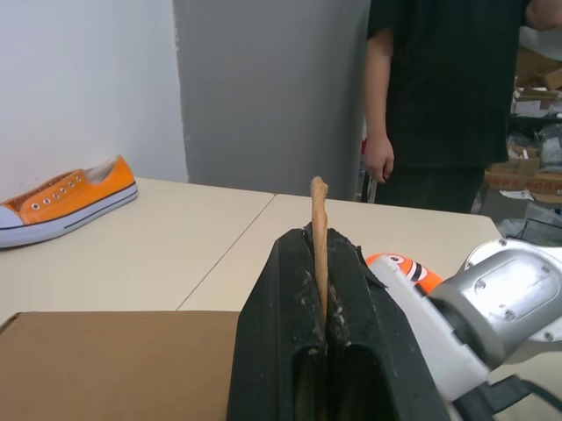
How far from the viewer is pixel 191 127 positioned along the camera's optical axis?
974 mm

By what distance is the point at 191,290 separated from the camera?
39.6cm

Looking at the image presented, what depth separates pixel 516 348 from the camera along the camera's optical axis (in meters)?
0.16

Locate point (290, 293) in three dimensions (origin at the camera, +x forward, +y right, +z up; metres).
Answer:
(0.064, 0.002, -0.015)

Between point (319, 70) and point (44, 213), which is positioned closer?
point (44, 213)

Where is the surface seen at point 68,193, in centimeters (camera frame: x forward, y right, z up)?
(52.9, -33.0, 2.9)

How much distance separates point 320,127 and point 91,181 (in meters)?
0.59

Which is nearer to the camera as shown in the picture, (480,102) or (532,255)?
(532,255)

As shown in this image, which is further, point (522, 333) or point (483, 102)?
point (483, 102)

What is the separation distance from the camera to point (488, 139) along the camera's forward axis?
0.86 m

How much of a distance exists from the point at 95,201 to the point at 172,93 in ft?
1.48

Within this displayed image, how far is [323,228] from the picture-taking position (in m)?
0.08

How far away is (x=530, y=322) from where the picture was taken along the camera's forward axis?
0.538ft

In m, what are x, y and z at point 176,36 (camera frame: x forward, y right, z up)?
(0.875, -0.268, 0.450)

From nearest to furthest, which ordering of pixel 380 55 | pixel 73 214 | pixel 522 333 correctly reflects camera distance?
pixel 522 333
pixel 73 214
pixel 380 55

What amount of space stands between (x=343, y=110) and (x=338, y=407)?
0.94 m

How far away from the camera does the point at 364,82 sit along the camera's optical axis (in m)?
0.83

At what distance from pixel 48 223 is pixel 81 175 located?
10.8 centimetres

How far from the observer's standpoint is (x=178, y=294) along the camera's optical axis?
389 mm

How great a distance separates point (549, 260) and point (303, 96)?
0.81 meters

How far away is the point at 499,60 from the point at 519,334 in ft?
2.90

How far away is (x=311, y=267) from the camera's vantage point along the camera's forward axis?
71mm

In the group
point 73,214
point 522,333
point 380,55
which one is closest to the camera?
point 522,333
